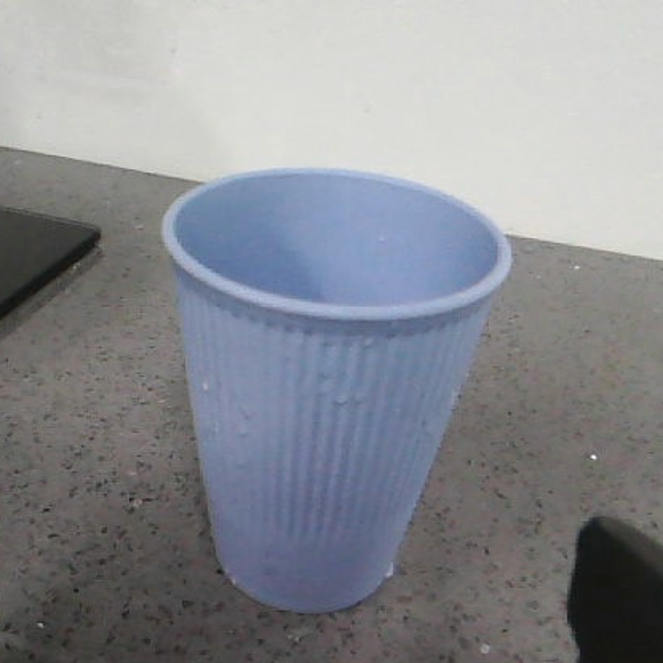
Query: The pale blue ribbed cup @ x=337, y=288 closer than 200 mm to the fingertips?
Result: yes
